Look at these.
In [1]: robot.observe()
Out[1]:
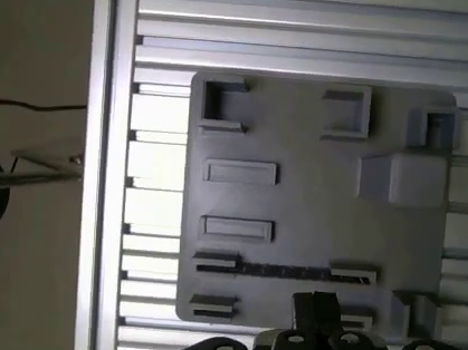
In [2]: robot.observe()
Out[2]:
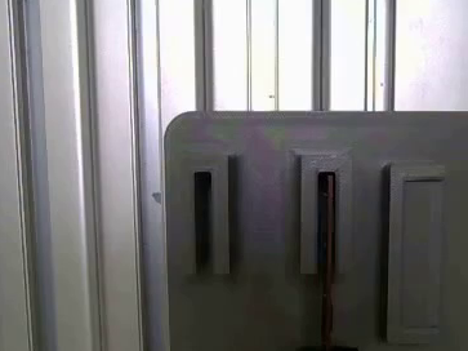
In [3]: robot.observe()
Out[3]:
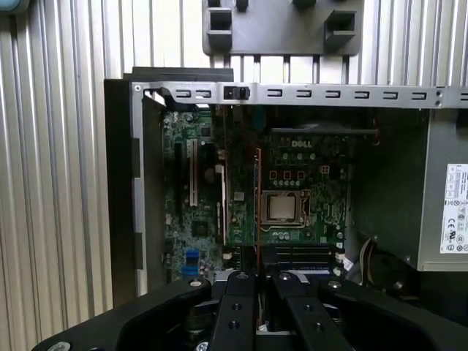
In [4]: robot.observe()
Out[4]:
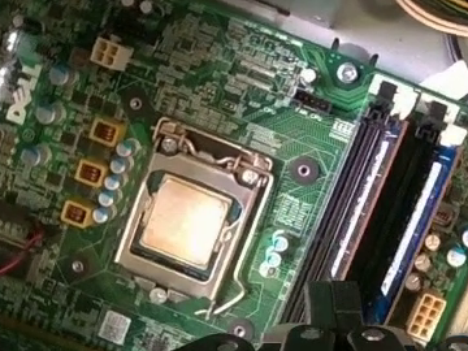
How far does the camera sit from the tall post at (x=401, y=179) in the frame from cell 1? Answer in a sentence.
It's about 0.218 m away.
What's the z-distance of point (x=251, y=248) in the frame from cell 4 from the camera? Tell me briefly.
Somewhere near 0.219 m.
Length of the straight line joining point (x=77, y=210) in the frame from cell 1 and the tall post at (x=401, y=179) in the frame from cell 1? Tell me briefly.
Estimated: 1.088 m.
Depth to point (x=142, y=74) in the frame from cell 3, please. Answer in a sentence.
It's roughly 0.250 m from the lens.
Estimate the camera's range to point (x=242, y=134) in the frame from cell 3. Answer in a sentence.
It's 0.379 m away.
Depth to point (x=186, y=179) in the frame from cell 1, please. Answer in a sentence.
It's about 0.367 m away.
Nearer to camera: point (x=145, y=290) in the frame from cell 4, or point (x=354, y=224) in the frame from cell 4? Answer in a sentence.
That would be point (x=354, y=224) in the frame from cell 4.
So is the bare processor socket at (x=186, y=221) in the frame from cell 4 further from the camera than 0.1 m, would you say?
Yep
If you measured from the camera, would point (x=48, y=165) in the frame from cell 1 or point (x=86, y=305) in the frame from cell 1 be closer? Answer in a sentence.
Point (x=86, y=305) in the frame from cell 1 is in front.
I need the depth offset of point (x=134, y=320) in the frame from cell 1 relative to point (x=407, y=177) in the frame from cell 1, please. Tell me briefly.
About 0.168 m.
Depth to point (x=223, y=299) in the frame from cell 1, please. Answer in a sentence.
I'd say 0.359 m.
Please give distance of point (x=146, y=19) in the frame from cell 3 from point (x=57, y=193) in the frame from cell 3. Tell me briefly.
approx 0.264 m
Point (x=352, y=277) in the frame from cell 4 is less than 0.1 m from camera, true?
Nope
